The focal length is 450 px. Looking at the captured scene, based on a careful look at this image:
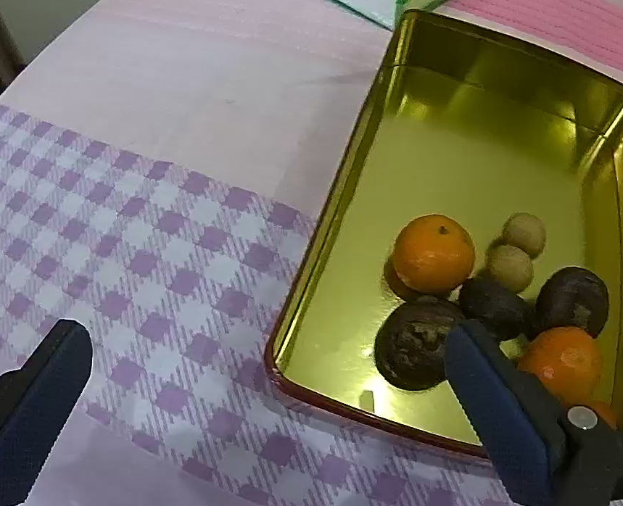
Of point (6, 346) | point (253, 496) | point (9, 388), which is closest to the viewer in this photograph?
point (9, 388)

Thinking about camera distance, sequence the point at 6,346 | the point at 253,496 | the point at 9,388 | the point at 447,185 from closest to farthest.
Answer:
the point at 9,388 < the point at 253,496 < the point at 6,346 < the point at 447,185

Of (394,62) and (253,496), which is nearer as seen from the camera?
(253,496)

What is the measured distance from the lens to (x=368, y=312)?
0.210 meters

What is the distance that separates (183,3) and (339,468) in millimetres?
356

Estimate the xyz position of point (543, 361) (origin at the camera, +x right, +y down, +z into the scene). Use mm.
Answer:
(98, 48, 167)

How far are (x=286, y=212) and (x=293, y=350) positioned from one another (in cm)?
7.3

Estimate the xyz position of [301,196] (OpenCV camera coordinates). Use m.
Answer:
(-0.005, -0.030, 0.237)

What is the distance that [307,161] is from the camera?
9.77 inches

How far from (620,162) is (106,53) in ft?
1.263

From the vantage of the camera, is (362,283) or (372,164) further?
(372,164)

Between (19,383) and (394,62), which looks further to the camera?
(394,62)

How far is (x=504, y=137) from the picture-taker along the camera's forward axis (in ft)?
0.864

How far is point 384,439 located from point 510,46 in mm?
239

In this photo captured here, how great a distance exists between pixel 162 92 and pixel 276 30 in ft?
0.331

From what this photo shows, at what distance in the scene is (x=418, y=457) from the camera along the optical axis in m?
0.181

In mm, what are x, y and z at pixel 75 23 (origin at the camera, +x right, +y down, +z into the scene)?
(-204, -196, 312)

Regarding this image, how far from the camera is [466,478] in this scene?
0.578ft

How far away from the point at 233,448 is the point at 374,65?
0.253m

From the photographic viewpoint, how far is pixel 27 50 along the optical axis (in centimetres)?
85.6

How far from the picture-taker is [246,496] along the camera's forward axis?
0.170m

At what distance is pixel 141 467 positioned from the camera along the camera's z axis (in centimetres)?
17.1

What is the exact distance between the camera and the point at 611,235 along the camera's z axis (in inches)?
9.21
